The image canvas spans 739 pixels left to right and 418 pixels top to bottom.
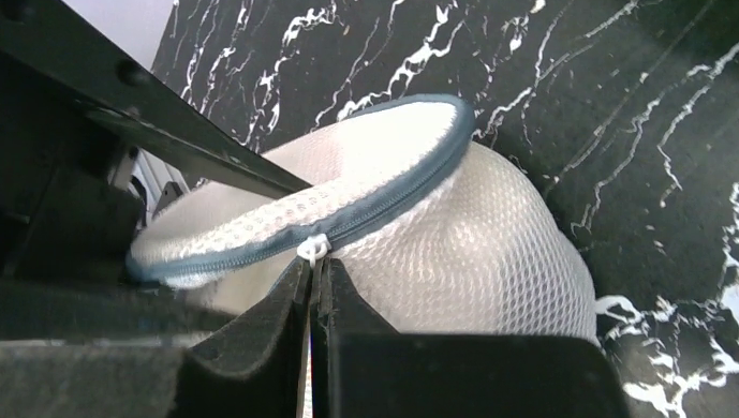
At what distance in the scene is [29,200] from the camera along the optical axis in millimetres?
138

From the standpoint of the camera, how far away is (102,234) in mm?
167

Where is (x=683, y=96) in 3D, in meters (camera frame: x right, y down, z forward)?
(0.135, -0.048, 0.209)

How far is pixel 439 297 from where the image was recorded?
16.1 cm

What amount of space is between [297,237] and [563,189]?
156 millimetres

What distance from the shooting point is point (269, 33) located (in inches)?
16.38

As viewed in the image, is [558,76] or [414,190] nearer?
[414,190]

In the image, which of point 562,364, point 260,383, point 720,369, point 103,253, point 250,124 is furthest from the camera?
point 250,124

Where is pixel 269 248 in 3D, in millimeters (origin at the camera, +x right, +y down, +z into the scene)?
(-30, 12, 139)

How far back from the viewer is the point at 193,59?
51.2cm

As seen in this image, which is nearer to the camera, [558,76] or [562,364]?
[562,364]

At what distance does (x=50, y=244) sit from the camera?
147mm

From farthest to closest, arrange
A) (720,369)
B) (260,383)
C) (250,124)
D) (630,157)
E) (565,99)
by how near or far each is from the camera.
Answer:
(250,124) → (565,99) → (630,157) → (720,369) → (260,383)

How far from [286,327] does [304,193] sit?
0.218 feet

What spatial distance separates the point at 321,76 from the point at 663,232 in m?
0.256

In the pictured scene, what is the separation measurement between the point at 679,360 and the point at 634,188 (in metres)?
0.076

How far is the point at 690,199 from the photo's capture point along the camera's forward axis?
0.205 metres

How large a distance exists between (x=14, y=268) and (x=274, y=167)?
0.287 feet

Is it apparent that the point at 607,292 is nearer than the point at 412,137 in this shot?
No

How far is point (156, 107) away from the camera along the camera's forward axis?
142 mm

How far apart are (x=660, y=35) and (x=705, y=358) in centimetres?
14.1

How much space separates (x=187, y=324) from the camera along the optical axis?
0.146m

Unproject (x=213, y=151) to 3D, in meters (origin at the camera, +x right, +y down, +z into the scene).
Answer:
(-0.052, -0.019, 0.152)
